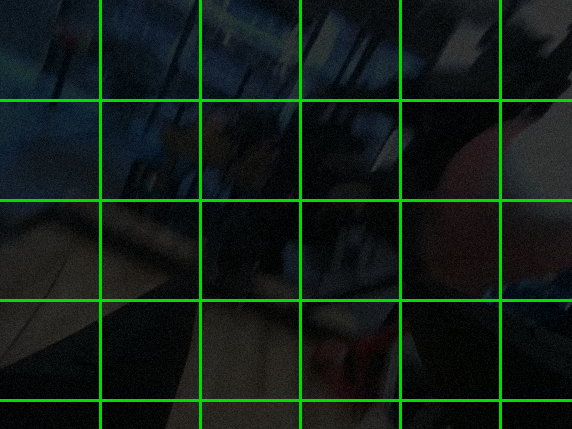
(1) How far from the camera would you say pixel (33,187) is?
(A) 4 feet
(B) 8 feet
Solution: (B) 8 feet
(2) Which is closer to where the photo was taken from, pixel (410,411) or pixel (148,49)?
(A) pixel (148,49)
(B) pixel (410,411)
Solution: (B) pixel (410,411)
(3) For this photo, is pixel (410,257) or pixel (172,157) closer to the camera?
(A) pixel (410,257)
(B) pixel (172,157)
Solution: (A) pixel (410,257)
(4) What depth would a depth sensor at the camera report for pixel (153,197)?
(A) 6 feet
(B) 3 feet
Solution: (A) 6 feet
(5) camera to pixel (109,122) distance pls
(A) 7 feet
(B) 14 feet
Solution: (B) 14 feet
